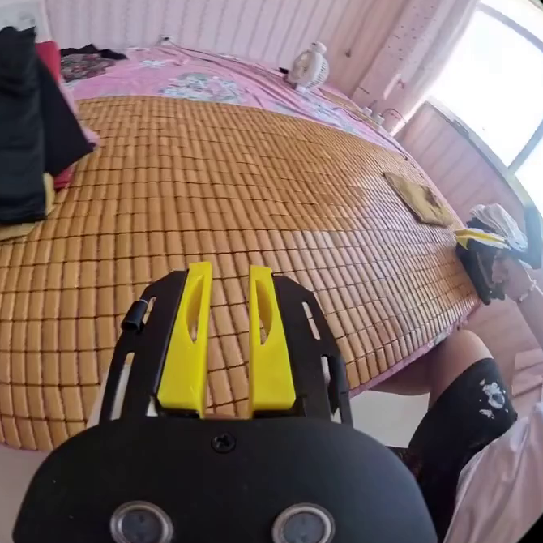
depth reading for point 285,256 (cm) = 34.5
depth reading for point 344,113 (cm) = 99.7
depth reading for point 215,159 (cm) = 40.4
depth reading for point 36,349 (cm) = 14.8
